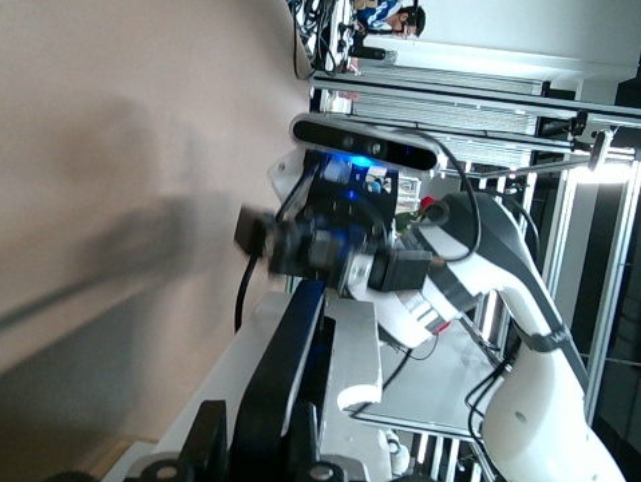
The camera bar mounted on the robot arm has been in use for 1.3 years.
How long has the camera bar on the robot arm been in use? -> The camera bar has been in use for 1.3 years.
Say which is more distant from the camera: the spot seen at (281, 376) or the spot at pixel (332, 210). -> spot at pixel (332, 210)
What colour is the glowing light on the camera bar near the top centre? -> Blue
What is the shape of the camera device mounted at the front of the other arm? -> A long bar with rounded ends
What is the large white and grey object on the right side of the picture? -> It is a robot arm.
